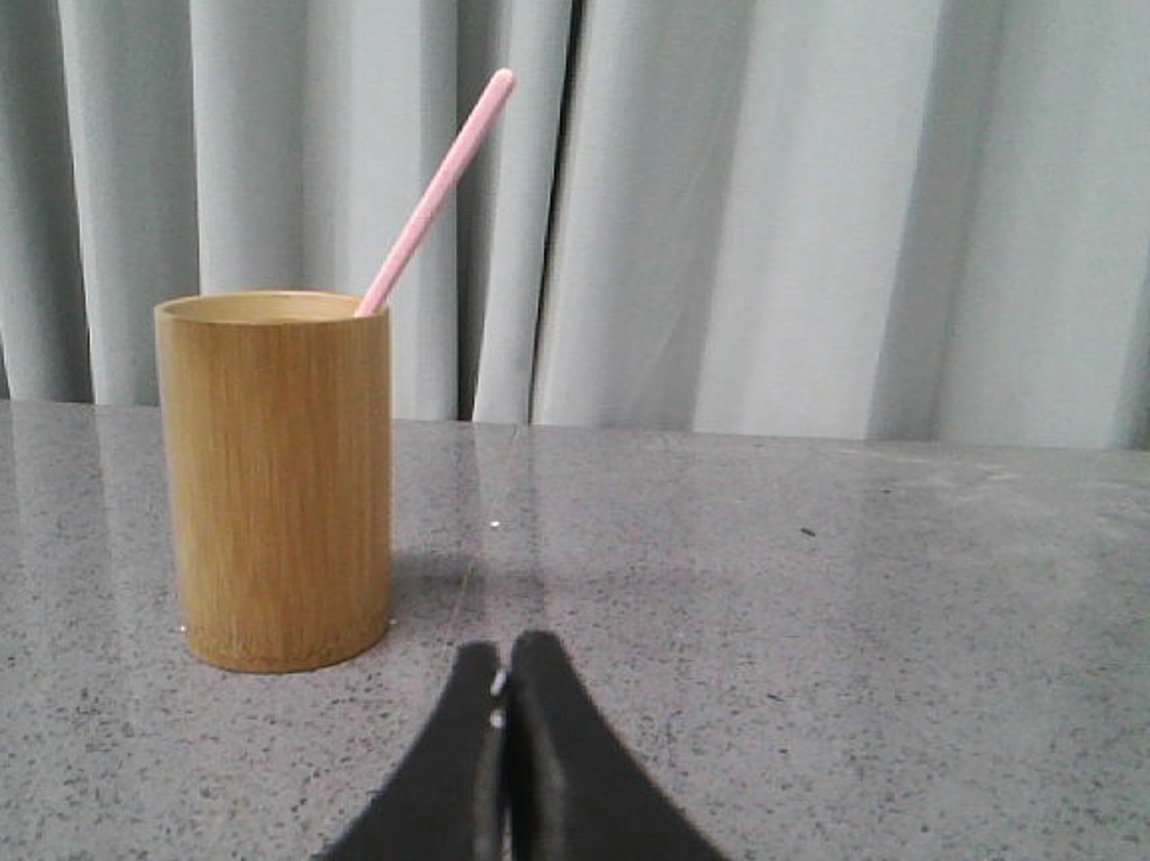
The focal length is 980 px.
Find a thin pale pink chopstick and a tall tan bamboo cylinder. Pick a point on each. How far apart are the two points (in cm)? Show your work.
Thin pale pink chopstick: at (501, 86), depth ≈ 32.5 cm
Tall tan bamboo cylinder: at (270, 375), depth ≈ 32.3 cm
Gap in the image plane ≈ 12.2 cm
Depth gap = 32.5 − 32.3 = 0.2 cm
Total distance = √(gap in the image plane² + depth gap²) = √(12.2² + 0.2²) = 12.2 cm
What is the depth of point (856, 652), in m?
0.382
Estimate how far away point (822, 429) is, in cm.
69.4
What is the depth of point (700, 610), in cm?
41.5
